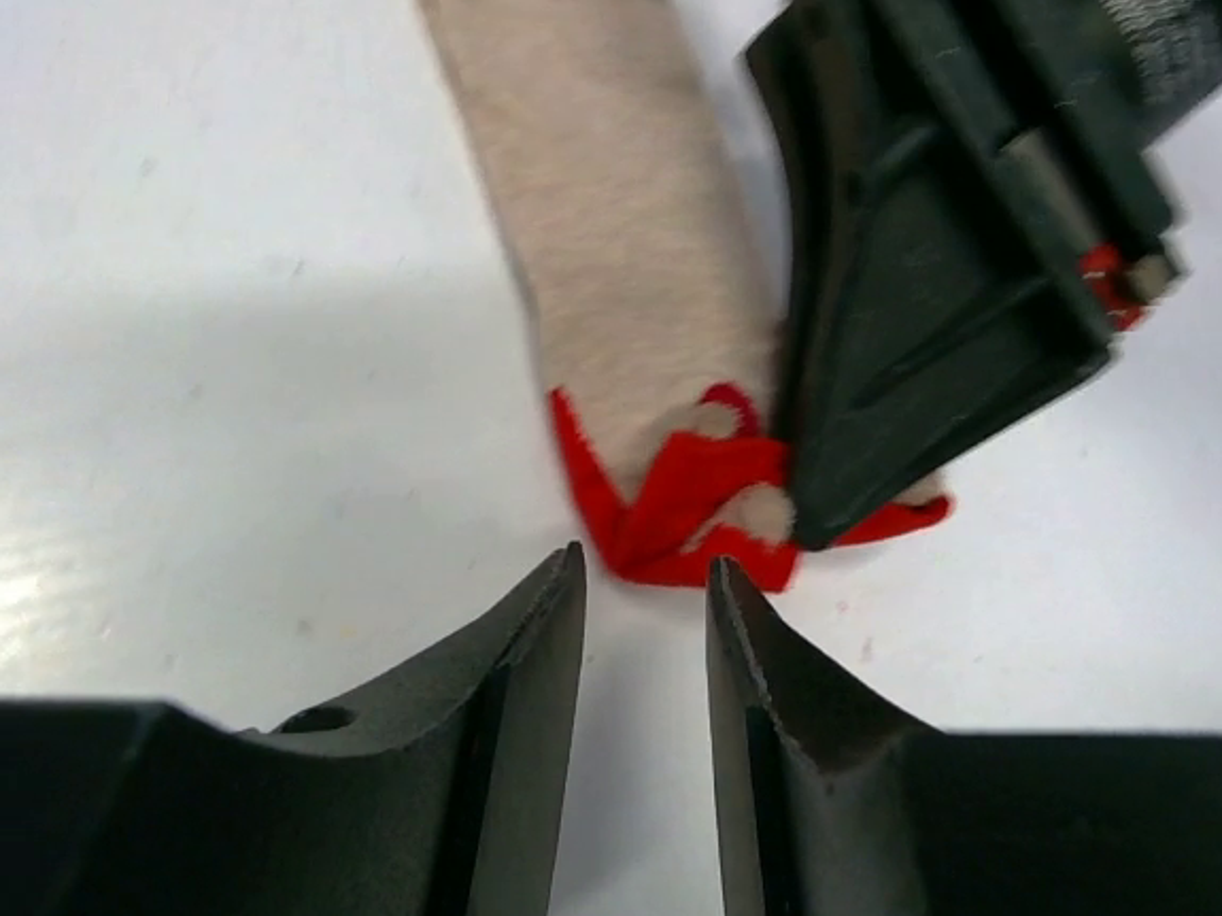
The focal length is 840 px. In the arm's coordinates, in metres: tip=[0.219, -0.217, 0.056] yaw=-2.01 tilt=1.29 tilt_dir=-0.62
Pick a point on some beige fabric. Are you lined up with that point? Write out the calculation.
Beige fabric: pixel (583, 105)
Where the gripper would land if it went straight down: (534, 612)
Gap right in the picture ≈ -0.002 m
Gap up in the picture ≈ 0.137 m
Picture right, in the arm's axes = (cos(yaw), sin(yaw)) = (cos(-2.01), sin(-2.01)) = (-0.425, -0.905)
Picture up, in the arm's axes = (-sin(yaw), cos(yaw)) = (0.905, -0.425)
Move = gap right * picture right + gap up * picture up = -0.002 * (-0.425, -0.905) + 0.137 * (0.905, -0.425) = (0.125, -0.056) m
Goal = tip + move = (0.219, -0.217) + (0.125, -0.056) = (0.344, -0.273) m
Distance to move = sqrt(0.125^2 + (-0.056)^2) = 0.137 m
Lined up (within 0.02 m)? 0.137 >= 0.02, so no
